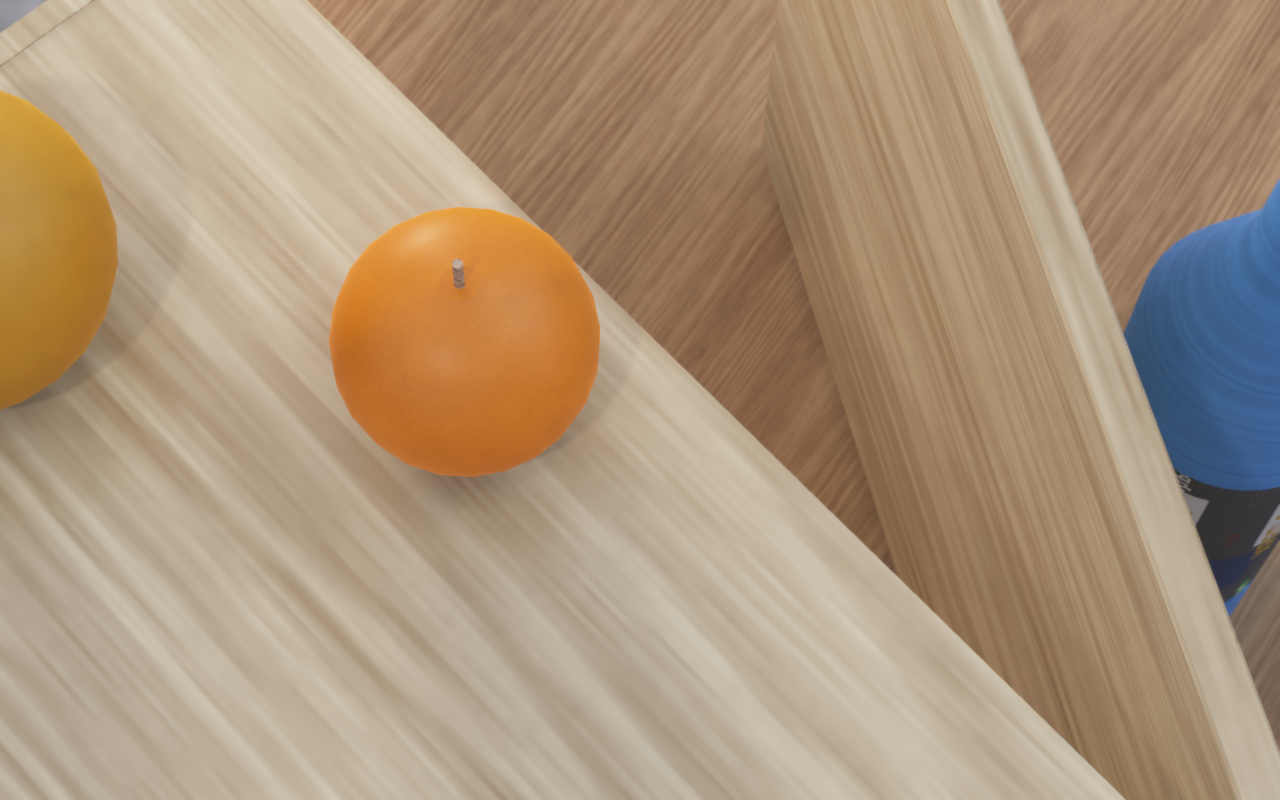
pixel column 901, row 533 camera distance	92.2 centimeters
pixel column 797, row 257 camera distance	99.7 centimeters
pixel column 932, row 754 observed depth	61.7 centimeters
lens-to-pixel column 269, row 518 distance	64.0 centimeters
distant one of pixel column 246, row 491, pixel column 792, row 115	pixel column 792, row 115
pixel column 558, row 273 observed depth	61.2 centimeters
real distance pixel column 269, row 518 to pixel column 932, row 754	17.2 centimeters
